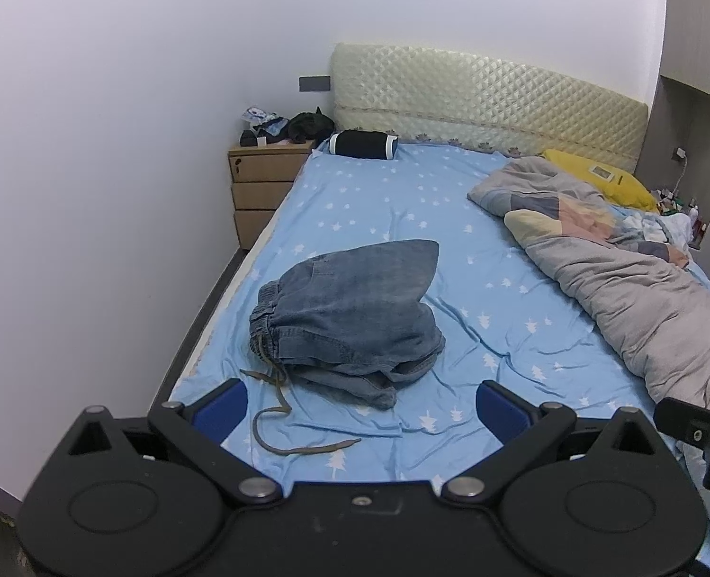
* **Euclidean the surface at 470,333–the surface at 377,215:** 50.9 cm
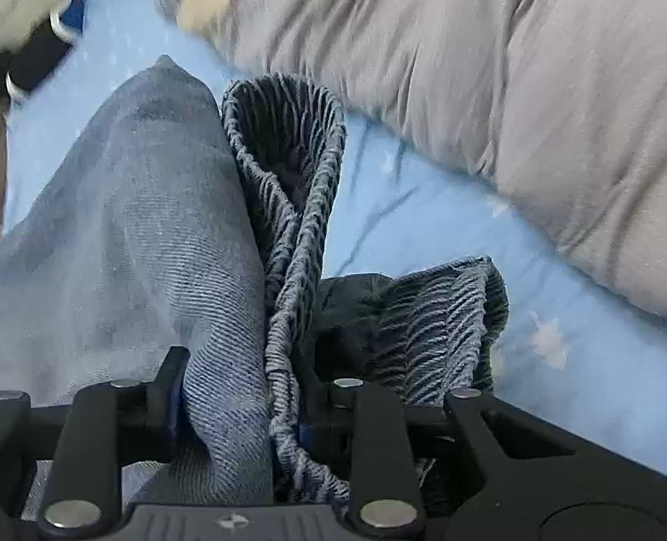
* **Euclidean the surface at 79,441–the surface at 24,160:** 127.2 cm
